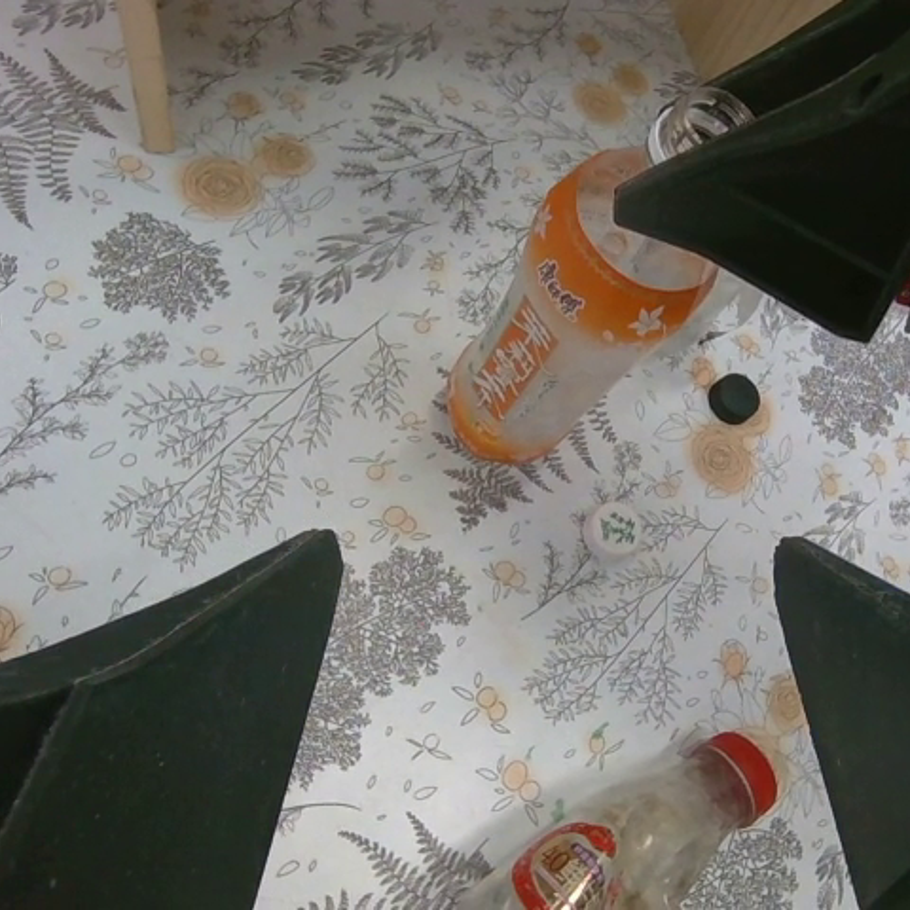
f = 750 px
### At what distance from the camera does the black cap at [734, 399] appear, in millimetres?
448 millimetres

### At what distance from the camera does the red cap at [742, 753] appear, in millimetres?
340 millimetres

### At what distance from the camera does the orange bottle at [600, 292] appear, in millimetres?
247 millimetres

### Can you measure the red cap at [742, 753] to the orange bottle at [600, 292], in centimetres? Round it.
22 centimetres

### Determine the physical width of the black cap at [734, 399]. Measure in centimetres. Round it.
3 centimetres

